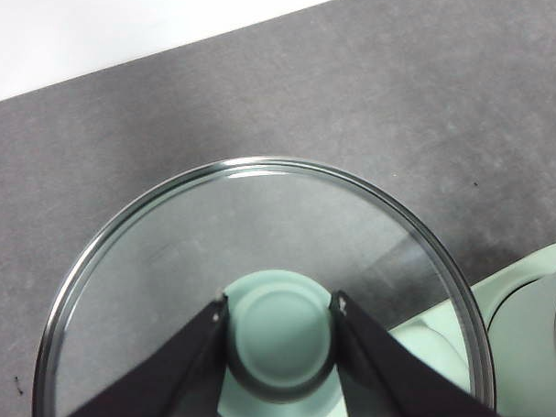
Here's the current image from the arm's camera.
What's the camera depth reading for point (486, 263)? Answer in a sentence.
Its depth is about 15.8 inches.

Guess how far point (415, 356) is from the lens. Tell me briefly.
3.3 inches from the camera.

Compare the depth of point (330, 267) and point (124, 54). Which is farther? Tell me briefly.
Point (124, 54), I'd say.

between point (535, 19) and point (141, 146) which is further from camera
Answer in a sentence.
The more distant is point (535, 19).

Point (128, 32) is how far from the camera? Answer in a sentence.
It's about 17.3 inches away.

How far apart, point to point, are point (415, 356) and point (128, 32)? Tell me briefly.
Looks like 17.8 inches.

